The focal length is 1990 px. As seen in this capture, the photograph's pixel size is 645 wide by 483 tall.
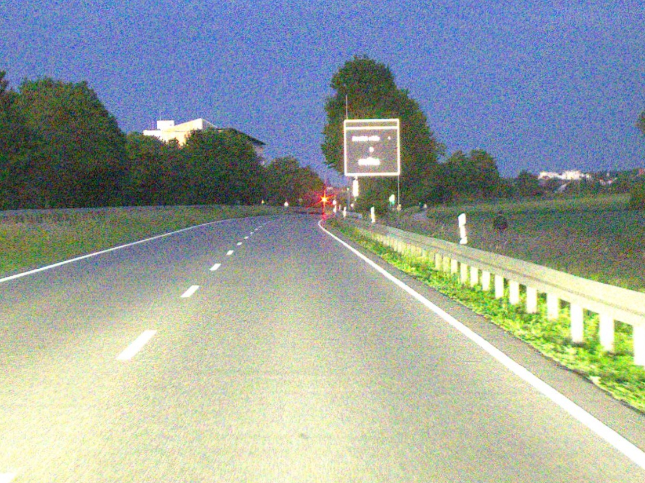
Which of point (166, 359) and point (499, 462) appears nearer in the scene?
point (499, 462)

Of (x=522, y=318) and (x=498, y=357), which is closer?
(x=498, y=357)

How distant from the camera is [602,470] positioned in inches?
442

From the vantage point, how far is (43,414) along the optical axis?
45.8ft

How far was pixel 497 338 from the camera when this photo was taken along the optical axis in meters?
21.7

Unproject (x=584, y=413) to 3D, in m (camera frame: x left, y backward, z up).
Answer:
(-1.88, -14.27, -1.23)

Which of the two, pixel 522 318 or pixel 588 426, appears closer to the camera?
pixel 588 426

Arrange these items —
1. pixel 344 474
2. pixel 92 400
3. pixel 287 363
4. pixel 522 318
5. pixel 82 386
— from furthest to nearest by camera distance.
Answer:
pixel 522 318 → pixel 287 363 → pixel 82 386 → pixel 92 400 → pixel 344 474

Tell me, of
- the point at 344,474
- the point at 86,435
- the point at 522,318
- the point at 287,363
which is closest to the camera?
the point at 344,474

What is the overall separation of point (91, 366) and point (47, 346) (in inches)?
93.2

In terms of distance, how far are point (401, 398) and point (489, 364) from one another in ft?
10.4

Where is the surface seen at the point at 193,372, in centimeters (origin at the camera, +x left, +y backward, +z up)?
(114, -1760, -115)

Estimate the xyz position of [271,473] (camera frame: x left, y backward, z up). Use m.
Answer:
(0.28, -11.03, -1.28)

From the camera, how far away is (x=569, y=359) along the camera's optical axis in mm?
19263

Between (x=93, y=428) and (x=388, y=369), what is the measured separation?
5.09 m

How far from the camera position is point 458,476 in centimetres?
1108

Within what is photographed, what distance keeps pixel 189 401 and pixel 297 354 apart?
14.6 feet

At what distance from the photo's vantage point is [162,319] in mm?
24777

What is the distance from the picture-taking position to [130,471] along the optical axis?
11193 mm

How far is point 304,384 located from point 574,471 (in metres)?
5.44

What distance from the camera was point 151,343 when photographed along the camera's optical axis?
2046cm

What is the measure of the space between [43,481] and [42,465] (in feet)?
2.17

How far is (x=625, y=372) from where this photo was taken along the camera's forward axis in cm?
1809
